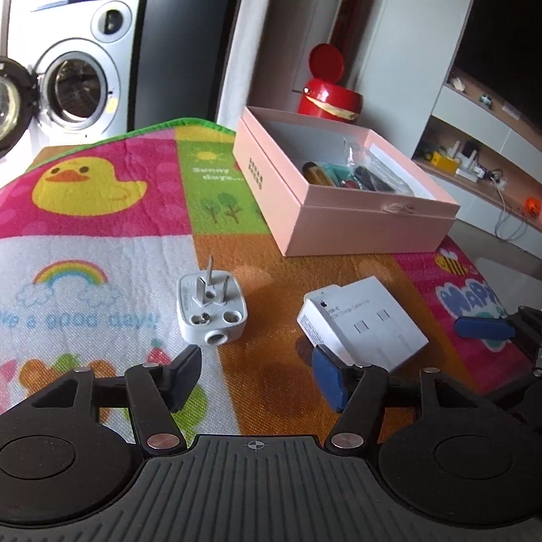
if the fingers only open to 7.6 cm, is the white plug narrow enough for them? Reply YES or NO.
YES
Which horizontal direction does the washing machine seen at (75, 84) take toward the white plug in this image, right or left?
Right
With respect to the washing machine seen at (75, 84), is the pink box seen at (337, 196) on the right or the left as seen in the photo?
Right
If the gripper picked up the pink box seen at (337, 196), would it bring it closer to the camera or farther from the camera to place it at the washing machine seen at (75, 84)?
Farther
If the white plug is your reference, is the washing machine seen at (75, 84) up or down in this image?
Up
